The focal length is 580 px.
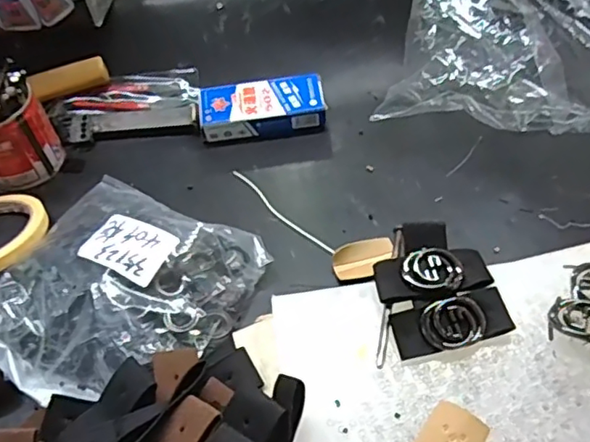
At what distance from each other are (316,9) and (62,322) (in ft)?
1.108

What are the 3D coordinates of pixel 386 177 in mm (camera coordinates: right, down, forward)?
(72, -34, 458)

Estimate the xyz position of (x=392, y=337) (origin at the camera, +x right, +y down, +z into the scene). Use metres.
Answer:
(0.052, 0.062, 0.311)

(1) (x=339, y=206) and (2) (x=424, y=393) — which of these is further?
(1) (x=339, y=206)

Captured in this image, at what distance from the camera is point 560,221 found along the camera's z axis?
16.41 inches

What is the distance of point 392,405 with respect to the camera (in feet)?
0.960

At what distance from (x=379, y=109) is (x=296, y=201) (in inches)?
4.11

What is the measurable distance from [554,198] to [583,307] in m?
0.138

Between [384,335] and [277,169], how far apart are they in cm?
20.3

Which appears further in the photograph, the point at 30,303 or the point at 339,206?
the point at 339,206

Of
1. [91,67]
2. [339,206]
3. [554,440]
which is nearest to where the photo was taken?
[554,440]

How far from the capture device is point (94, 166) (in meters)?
0.489

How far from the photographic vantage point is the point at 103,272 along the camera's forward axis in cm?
36.4

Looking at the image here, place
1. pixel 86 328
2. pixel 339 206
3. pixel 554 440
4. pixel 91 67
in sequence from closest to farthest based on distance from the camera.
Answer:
1. pixel 554 440
2. pixel 86 328
3. pixel 339 206
4. pixel 91 67

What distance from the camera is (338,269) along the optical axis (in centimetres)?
40.1

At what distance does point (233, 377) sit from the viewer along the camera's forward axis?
324 millimetres

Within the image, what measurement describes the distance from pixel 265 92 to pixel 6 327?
267mm

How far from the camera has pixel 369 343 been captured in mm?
313

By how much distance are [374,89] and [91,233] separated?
274 mm

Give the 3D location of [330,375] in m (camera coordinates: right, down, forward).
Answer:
(0.019, 0.081, 0.305)

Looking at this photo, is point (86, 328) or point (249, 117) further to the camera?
point (249, 117)

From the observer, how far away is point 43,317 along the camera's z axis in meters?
0.369

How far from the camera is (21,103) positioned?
435 millimetres
